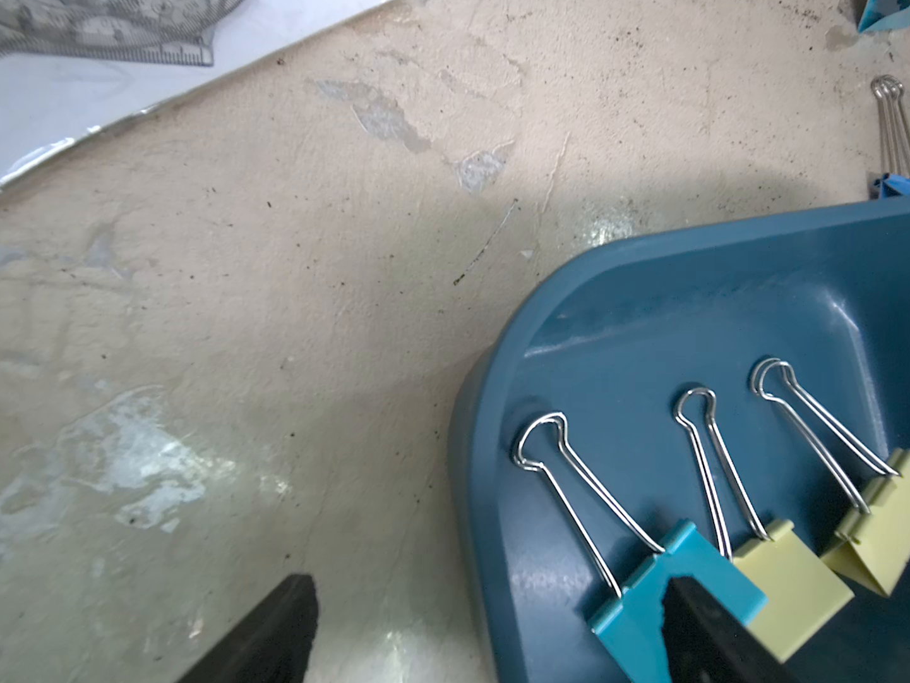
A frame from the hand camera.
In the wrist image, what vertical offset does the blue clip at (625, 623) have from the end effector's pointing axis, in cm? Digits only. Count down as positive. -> +5.2
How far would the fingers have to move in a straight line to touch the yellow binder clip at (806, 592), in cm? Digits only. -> 14.2
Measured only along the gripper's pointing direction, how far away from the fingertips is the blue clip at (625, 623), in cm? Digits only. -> 2.7
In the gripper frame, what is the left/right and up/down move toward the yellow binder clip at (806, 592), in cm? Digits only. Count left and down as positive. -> -11.9, +6.2
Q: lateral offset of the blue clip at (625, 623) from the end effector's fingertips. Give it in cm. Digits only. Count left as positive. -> -4.2
